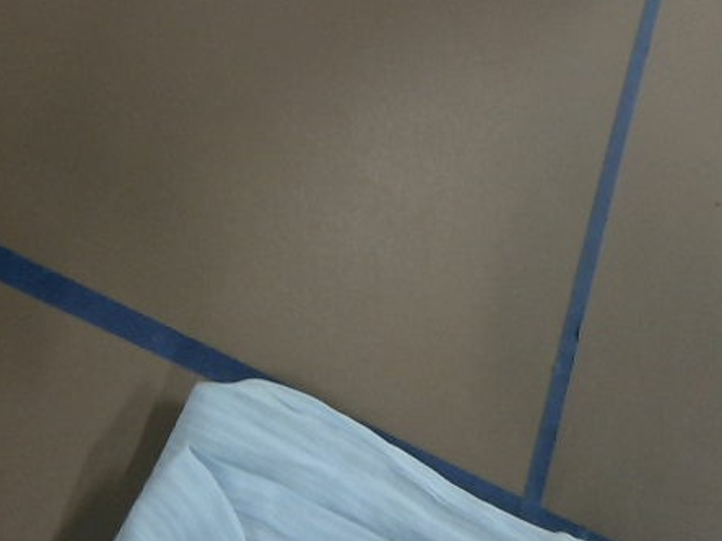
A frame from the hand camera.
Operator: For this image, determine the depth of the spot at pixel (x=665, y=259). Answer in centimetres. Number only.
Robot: 37.2
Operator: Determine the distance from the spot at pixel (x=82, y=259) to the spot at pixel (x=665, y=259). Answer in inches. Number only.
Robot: 10.7
